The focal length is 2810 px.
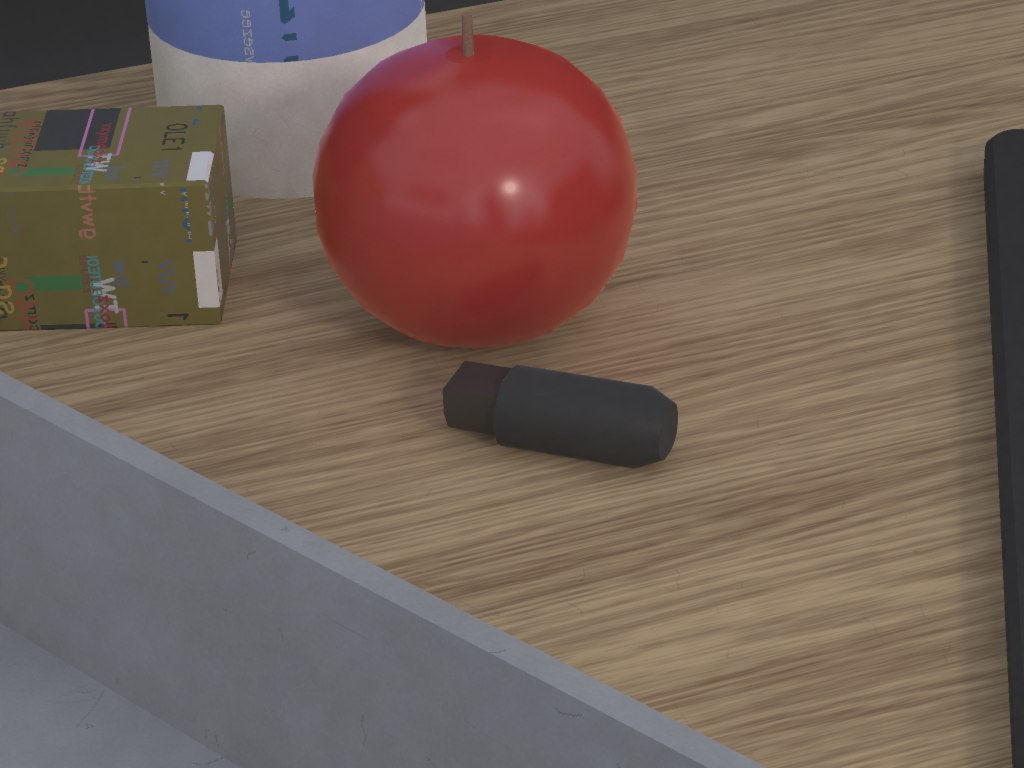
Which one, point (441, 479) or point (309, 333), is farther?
point (309, 333)

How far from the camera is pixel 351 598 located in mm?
493

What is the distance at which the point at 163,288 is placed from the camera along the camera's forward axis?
694 millimetres

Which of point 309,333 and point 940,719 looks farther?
point 309,333

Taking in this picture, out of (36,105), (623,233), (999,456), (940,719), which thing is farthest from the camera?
(36,105)

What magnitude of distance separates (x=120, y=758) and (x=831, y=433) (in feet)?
0.622

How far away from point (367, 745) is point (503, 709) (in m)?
0.043

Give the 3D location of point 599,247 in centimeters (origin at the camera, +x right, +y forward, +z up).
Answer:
(2.0, 65.7, 3.2)

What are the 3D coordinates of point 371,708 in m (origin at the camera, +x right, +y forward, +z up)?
(-0.025, 0.503, -0.058)

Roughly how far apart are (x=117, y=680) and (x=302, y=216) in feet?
0.704

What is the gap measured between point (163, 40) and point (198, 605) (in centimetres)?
26.2

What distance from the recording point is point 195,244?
68.8 cm

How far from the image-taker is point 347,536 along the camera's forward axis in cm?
61.6

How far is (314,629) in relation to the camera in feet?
1.657

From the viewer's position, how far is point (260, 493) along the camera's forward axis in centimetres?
63.3

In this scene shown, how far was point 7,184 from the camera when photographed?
682mm

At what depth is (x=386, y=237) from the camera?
64.7 cm
